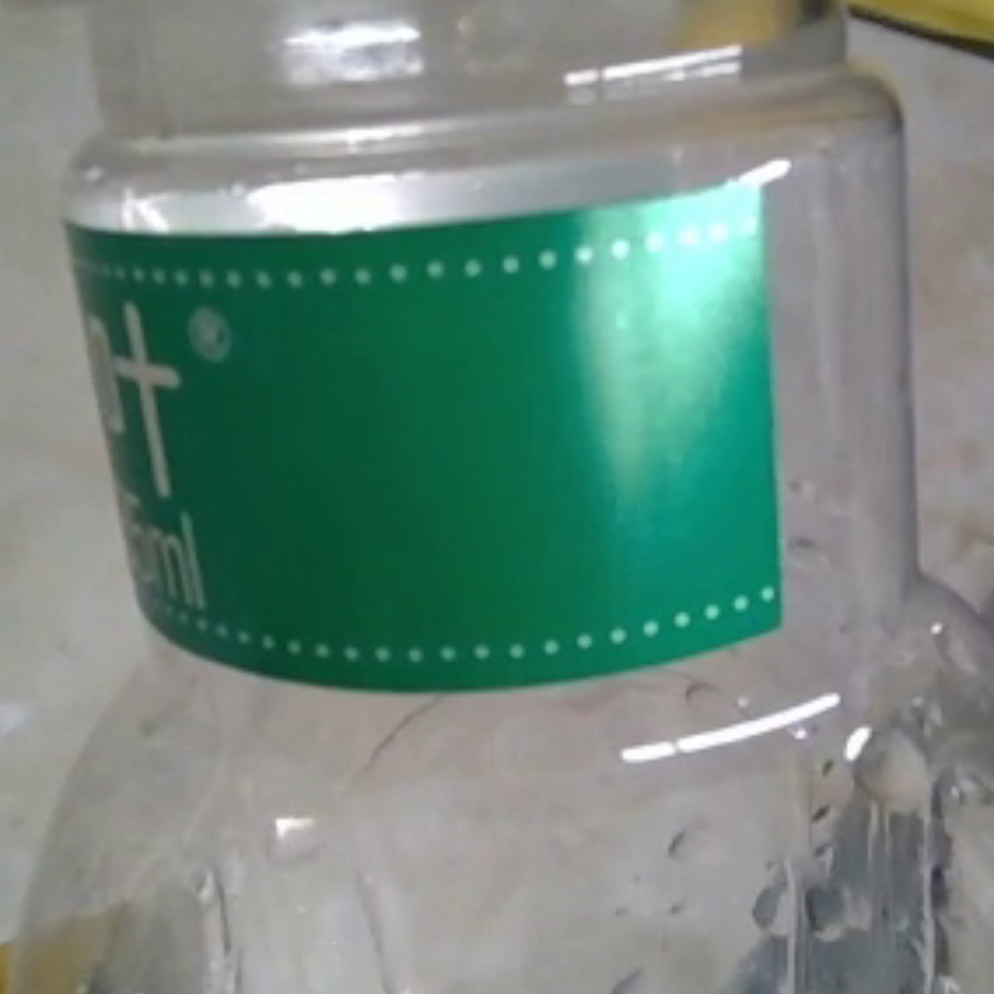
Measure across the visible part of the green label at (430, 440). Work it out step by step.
True size: about 2.3 cm
Endpoints: (417, 228), (447, 689)
Size in the image = sqrt((447 - 417)^2 + (689 - 228)^2) = 462 px
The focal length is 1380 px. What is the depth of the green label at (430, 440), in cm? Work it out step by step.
Distance = focal length * true size / size in the image = 1380 * 2.3 / 462 = 6.9 cm
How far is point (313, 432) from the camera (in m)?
0.067
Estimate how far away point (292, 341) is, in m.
0.066
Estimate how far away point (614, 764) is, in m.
0.071
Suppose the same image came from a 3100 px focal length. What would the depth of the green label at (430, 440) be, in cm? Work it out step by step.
Distance = focal length * true size / size in the image = 3100 * 2.3 / 462 = 15.4 cm
